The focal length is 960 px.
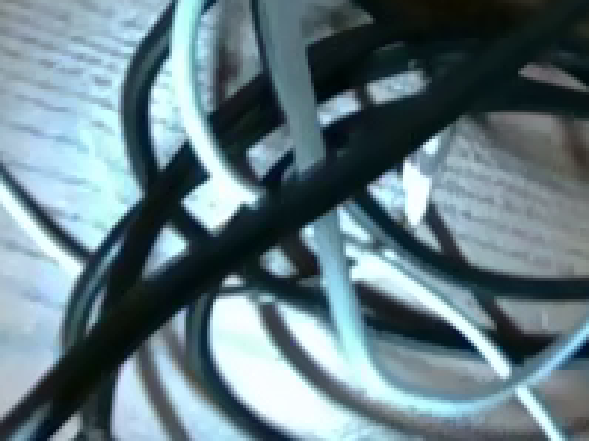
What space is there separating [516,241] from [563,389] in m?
0.036

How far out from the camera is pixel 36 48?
0.598 ft

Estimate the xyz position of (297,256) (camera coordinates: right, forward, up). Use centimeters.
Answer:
(0.1, 18.9, -0.7)

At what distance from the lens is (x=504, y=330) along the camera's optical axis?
7.54 inches

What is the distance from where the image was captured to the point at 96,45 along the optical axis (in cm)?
18.0

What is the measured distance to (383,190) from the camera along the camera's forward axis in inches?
7.05

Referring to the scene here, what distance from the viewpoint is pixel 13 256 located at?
0.673 feet

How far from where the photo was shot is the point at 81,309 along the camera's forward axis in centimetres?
19.6

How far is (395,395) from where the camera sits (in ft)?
0.659

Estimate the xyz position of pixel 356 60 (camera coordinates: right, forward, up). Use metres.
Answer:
(0.011, 0.160, 0.027)

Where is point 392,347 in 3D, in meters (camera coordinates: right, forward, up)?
(0.021, 0.198, -0.026)

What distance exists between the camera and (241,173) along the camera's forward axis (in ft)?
0.572

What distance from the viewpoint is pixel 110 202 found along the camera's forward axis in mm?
195
